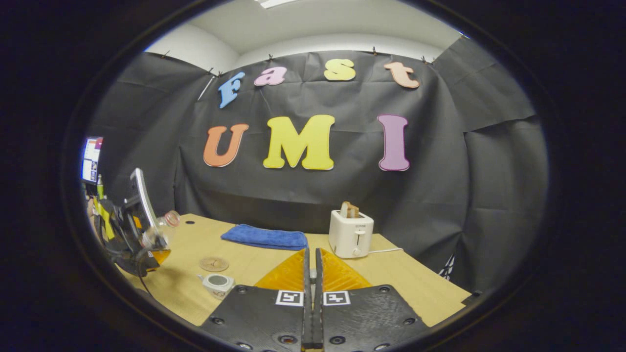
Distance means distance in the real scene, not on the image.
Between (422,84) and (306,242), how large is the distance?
43.84 inches

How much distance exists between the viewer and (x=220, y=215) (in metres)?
0.78

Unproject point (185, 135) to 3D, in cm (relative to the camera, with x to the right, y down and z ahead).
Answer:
(-100.2, -38.9, 87.2)

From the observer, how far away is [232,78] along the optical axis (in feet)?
3.07

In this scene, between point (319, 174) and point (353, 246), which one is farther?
point (319, 174)

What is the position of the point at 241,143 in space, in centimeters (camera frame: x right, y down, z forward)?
(-40.9, -23.2, 80.5)

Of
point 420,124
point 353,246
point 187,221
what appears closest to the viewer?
point 353,246

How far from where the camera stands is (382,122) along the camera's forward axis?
0.64 m

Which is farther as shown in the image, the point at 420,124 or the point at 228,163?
the point at 228,163

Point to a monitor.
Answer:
(91, 159)

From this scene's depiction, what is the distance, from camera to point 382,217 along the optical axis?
26.25 inches

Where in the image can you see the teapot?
[217, 282]

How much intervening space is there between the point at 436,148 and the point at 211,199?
4.064ft

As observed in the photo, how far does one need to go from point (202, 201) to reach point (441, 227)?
133.3 centimetres

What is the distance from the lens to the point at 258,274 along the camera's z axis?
1.126ft

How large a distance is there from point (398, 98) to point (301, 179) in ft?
2.31

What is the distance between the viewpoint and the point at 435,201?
0.55 meters

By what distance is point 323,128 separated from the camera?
72.9 cm

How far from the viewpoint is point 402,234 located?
61.2 cm
